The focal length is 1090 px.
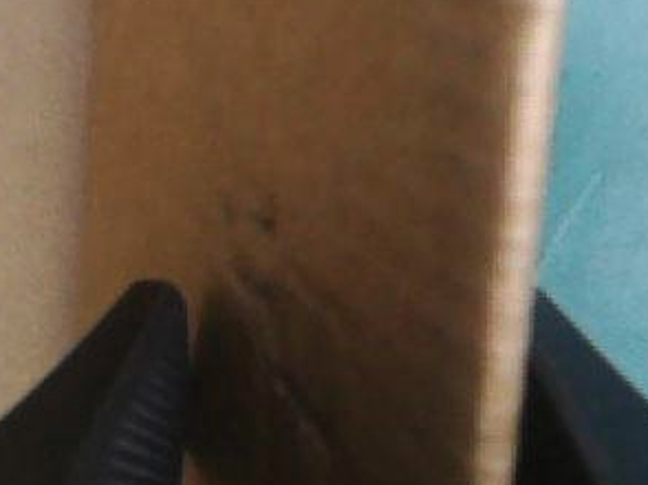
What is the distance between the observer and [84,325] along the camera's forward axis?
0.187 meters

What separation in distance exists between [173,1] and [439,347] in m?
0.065

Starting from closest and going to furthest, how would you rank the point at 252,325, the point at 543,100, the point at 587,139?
1. the point at 543,100
2. the point at 252,325
3. the point at 587,139

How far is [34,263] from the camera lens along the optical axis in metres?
0.189

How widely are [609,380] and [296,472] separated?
0.118 feet

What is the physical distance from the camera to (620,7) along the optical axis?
6.77 inches

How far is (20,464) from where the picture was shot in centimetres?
8.5

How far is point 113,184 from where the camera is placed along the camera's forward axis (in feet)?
0.550

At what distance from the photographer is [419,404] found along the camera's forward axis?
0.097 meters

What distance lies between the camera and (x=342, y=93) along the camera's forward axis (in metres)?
0.101

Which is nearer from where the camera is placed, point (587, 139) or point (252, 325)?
point (252, 325)

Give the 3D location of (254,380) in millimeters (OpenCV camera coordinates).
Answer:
(-8, 15, 124)

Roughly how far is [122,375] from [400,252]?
26 mm

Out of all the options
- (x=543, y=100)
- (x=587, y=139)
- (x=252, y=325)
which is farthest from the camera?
(x=587, y=139)

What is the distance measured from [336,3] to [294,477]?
5.1 cm

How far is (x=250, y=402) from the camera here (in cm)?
12.6

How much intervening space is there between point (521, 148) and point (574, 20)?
0.327 feet

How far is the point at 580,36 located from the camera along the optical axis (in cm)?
17.4

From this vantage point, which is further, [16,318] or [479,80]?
[16,318]

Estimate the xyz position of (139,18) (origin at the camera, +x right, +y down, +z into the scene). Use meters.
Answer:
(-0.026, -0.031, 0.148)

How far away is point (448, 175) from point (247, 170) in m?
0.038

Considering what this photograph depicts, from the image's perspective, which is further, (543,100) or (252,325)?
(252,325)

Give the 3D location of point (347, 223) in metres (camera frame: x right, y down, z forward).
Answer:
(0.002, -0.002, 0.103)
